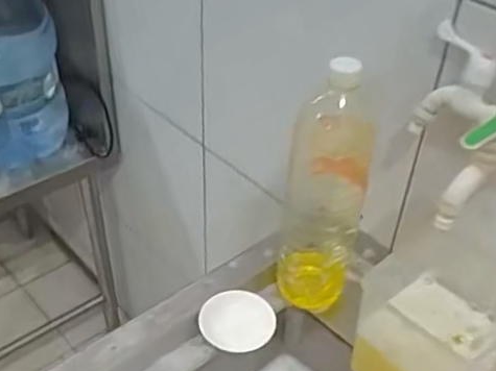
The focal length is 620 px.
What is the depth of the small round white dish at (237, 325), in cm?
74.6
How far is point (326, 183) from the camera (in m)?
0.67
